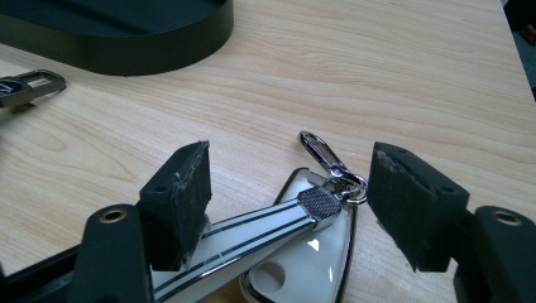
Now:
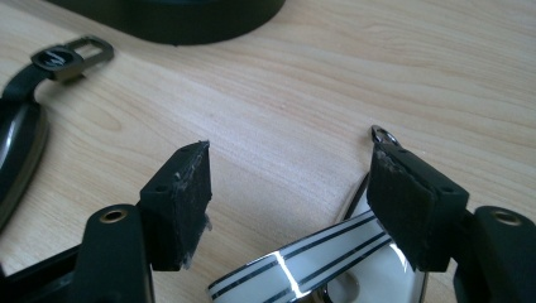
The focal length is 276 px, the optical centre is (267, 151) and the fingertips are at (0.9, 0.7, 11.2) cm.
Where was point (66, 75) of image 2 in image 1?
[13, 102]
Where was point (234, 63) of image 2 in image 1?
[179, 88]
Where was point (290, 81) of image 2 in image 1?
[230, 100]
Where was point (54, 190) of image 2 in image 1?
out of view
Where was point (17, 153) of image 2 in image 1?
out of view
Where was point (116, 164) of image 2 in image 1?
[56, 181]
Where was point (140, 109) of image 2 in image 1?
[86, 131]
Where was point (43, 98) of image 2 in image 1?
out of view
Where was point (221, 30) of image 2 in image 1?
[171, 61]
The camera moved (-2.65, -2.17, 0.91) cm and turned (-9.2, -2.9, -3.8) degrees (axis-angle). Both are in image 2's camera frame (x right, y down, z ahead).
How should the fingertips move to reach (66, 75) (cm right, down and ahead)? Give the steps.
In image 1: (13, 102)
Lens distortion: small
Corrected for the turn = (13, 102) rotated by (9.2, 2.9, 3.8) degrees = (32, 41)
Disparity in x = 32 − 66 = -34 px
Pixels from centre = 32 − 267 = -235 px
Depth = (focal length × move right − pixels from centre × move ahead) / disparity = (276 × (-2.65) − (-235) × 0.91) / (-34) = (-731.4 − (-213.85)) / (-34) = -517.55 / (-34) = 15.2 cm
Right of the camera ≈ -11.2 cm
Down from the camera ≈ -4.3 cm
Offset = (right, down, depth) − fingertips = (-11.2, -4.3, 15.2) − (0.9, 0.7, 11.2) = (-12.1, -5.0, 4.0) cm
Would the fingertips close on that exact spot? no
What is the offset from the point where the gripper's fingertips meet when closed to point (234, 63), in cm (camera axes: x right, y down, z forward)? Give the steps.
In image 1: (179, 88)
Lens distortion: small
Corrected for the turn = (179, 88) rotated by (9.2, 2.9, 3.8) degrees = (196, 35)
Disparity in x = 196 − 234 = -38 px
Pixels from centre = 196 − 267 = -71 px
Depth = (focal length × move right − pixels from centre × move ahead) / disparity = (276 × (-2.65) − (-71) × 0.91) / (-38) = (-731.4 − (-64.61)) / (-38) = -666.79 / (-38) = 17.5 cm
Right of the camera = (x − centre x) × depth / focal length = (234 − 267) × 17.5 / 276 = -2.1 cm
Down from the camera = (y − centre y) × depth / focal length = (63 − 151) × 17.5 / 276 = -5.6 cm
Offset = (right, down, depth) − fingertips = (-2.1, -5.6, 17.5) − (0.9, 0.7, 11.2) = (-3.0, -6.3, 6.3) cm
Would the fingertips close on that exact spot? no
